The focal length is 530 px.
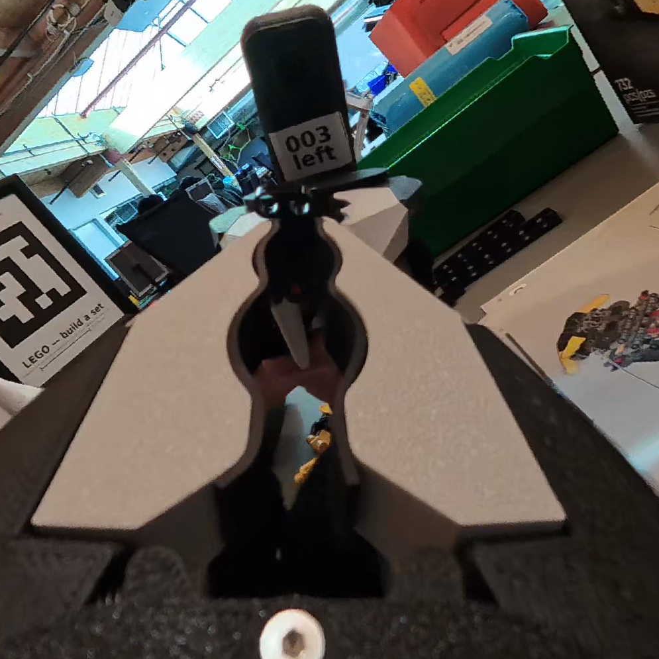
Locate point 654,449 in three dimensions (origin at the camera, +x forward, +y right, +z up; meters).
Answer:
(0.172, 0.097, -0.034)

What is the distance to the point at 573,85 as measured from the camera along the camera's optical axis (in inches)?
17.22

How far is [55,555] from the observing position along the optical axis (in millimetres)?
62

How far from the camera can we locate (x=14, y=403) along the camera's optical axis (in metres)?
0.424

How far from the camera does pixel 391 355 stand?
0.090m

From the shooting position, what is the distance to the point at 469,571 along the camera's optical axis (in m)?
0.065

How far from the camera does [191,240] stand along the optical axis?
1594 millimetres

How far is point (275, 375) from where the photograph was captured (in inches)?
11.22

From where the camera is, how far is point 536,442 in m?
0.077

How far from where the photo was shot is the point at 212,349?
0.090 metres

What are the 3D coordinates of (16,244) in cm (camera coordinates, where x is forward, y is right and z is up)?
(78.2, -48.3, 13.7)

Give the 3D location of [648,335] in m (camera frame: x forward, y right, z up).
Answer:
(0.251, 0.142, 0.000)
